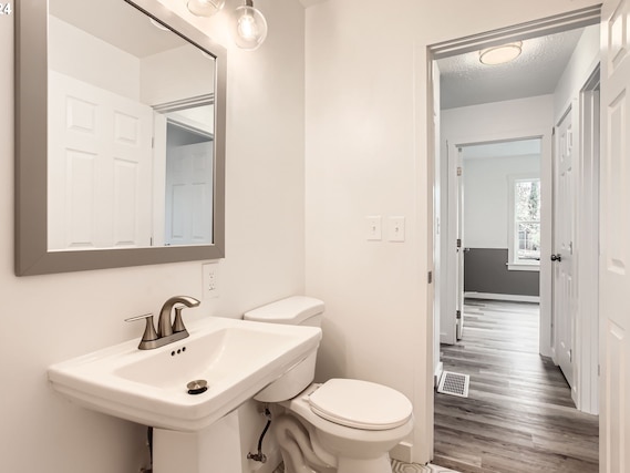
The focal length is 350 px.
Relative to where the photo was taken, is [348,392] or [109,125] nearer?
[109,125]

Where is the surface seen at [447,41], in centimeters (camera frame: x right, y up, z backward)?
(63, 93, -164)

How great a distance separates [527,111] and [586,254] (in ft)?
5.50

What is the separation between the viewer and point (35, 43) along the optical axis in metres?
0.83

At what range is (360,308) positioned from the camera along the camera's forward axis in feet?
6.12

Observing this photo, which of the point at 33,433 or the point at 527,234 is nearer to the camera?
the point at 33,433

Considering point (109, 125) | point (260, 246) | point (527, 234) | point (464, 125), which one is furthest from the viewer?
point (527, 234)

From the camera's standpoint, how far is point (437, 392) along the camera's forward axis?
2.49 m

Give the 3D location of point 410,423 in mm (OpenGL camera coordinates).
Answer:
(360, -708, -1306)

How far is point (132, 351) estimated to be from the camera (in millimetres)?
985

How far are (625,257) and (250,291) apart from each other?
137cm

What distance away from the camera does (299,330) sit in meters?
1.18

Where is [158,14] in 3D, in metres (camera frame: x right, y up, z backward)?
(-0.51, 0.73, -1.14)

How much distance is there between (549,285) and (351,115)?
2.56m

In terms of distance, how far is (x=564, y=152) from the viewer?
2.77 metres

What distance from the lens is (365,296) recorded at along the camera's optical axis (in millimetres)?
1849

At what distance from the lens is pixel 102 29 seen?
99cm

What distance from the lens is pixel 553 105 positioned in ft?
10.3

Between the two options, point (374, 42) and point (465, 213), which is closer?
point (374, 42)

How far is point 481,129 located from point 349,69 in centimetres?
216

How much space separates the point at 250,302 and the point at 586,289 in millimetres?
2096

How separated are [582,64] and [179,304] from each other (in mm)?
2728

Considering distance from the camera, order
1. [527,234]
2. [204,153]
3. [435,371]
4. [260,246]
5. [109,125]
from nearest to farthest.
[109,125] → [204,153] → [260,246] → [435,371] → [527,234]
